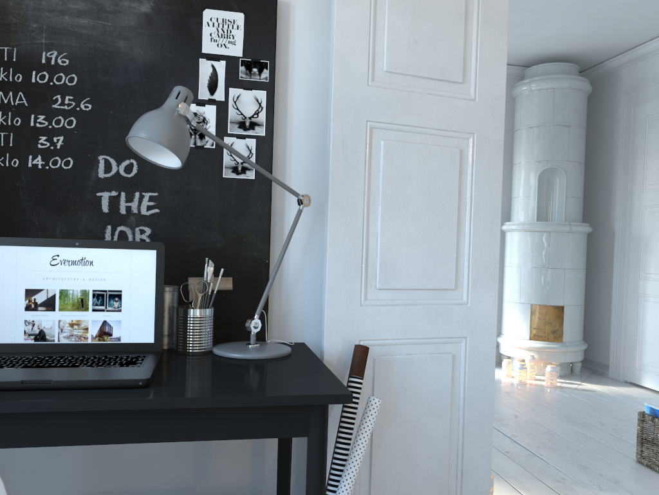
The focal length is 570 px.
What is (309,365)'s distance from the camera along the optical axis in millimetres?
1516

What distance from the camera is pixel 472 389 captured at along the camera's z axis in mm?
2037

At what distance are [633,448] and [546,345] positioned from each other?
1.73m

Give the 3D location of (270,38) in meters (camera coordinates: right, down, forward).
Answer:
(-0.20, -0.73, 1.89)

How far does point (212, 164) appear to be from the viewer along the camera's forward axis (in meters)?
1.86

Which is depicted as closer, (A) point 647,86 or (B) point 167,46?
(B) point 167,46

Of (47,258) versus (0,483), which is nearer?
(0,483)

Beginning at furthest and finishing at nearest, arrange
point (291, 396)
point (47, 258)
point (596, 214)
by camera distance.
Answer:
point (596, 214)
point (47, 258)
point (291, 396)

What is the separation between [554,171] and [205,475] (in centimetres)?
416

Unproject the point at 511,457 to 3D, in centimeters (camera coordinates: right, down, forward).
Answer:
(95, 105, 300)

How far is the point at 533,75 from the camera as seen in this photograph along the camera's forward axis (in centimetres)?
505

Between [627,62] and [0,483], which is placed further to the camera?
[627,62]

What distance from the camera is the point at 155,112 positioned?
4.54ft

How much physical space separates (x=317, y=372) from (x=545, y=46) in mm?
4364

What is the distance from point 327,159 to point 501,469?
1.89 metres

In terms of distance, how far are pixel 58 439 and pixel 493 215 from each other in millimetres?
1537

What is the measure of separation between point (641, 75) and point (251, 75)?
4233 millimetres

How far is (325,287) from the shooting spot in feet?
6.00

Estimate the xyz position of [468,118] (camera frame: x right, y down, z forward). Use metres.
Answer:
(0.49, -0.49, 2.00)

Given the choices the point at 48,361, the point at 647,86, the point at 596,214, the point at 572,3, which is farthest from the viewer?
the point at 596,214

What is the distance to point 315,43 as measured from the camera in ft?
6.49

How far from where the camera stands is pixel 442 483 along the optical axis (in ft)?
6.58

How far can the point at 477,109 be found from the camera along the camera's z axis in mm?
2010
